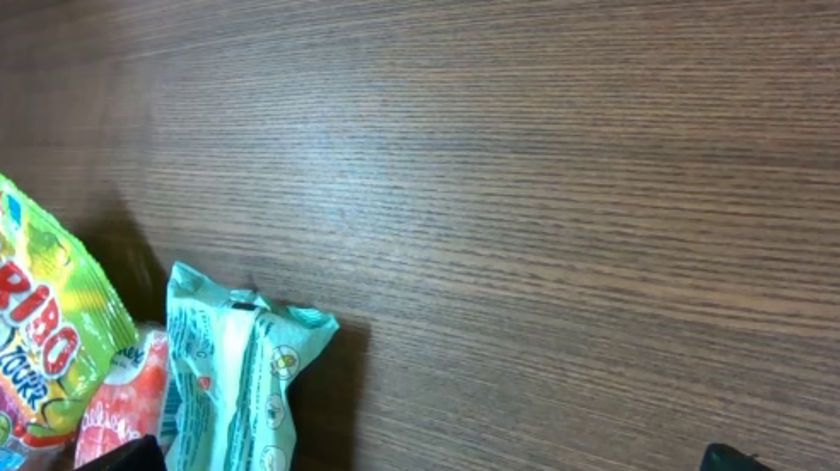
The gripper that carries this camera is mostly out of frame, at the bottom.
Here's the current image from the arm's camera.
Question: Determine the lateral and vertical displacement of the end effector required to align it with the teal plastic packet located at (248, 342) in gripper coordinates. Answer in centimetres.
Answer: In the tool frame, pointing the fingers straight at the teal plastic packet located at (248, 342) calls for a shift of 6.9 cm left and 4.1 cm down.

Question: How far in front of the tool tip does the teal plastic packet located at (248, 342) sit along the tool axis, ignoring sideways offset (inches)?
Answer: Close to 4.1 in.

